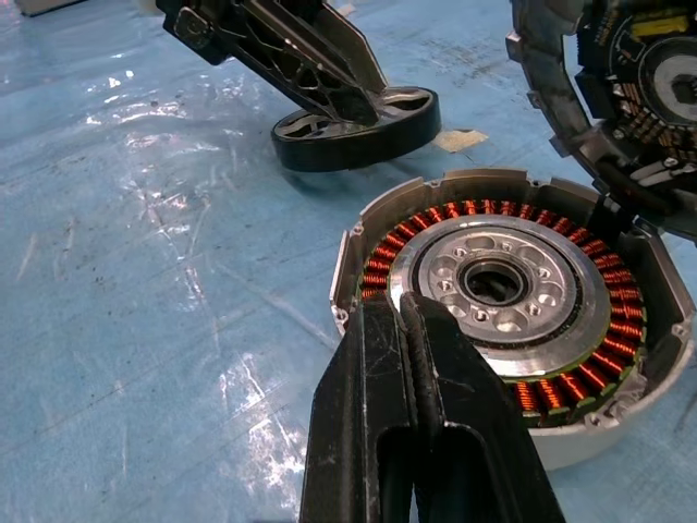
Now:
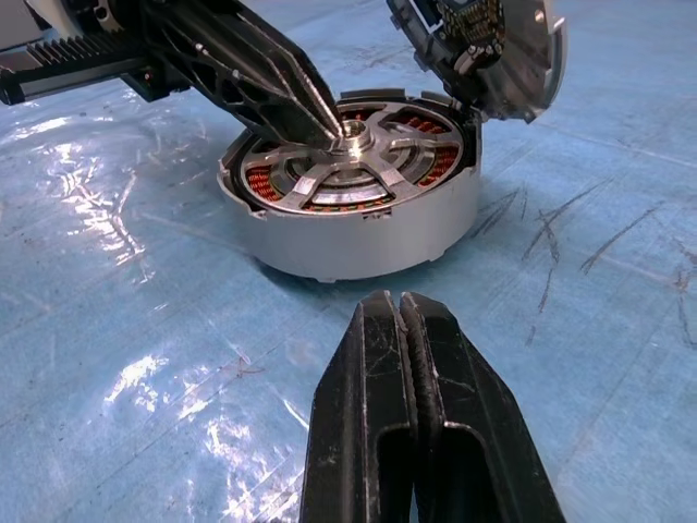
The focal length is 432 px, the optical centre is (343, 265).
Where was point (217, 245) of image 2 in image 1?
[299, 327]
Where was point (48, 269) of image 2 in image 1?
[120, 327]
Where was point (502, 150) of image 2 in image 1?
hidden
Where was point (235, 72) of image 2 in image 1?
moved
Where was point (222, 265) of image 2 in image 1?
[306, 359]
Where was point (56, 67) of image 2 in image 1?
moved
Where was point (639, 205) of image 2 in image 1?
out of view
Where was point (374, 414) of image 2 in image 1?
on the gripper
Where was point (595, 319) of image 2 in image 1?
out of view
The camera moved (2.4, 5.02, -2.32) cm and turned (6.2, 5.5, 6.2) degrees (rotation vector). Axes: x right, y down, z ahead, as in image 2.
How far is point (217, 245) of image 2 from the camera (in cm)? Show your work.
In image 1: (299, 327)
Lens distortion: small
With the camera's turn undone = (299, 327) rotated by (-6.2, -5.5, -6.2) degrees = (265, 384)
Shift in y = 384 - 245 = 139 px
Pixels from centre = 384 - 265 = 119 px
Depth = (focal length * move down - pixels from centre * move ahead) / shift = (432 * 5.02 - 119 * (-2.32)) / 139 = (2168.64 - (-276.08)) / 139 = 2444.72 / 139 = 17.6 cm
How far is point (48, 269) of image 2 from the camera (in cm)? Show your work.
In image 1: (120, 327)
Lens distortion: small
With the camera's turn undone = (120, 327) rotated by (-6.2, -5.5, -6.2) degrees = (69, 409)
Shift in y = 409 - 269 = 140 px
Pixels from centre = 409 - 265 = 144 px
Depth = (focal length * move down - pixels from centre * move ahead) / shift = (432 * 5.02 - 144 * (-2.32)) / 140 = (2168.64 - (-334.08)) / 140 = 2502.72 / 140 = 17.9 cm
